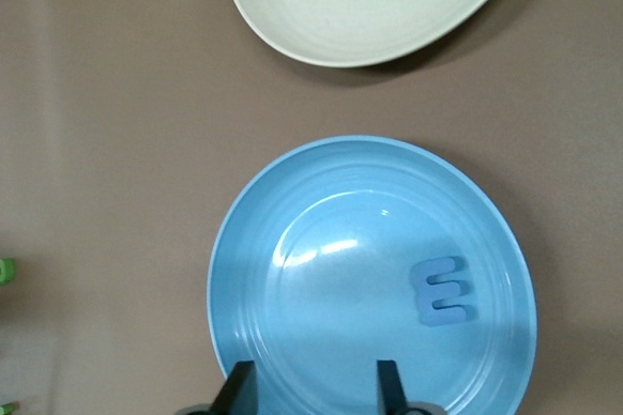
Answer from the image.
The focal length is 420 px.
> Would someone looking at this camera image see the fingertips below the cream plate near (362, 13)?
yes
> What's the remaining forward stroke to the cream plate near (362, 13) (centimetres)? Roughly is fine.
about 11cm
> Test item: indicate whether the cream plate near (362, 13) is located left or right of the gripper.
right
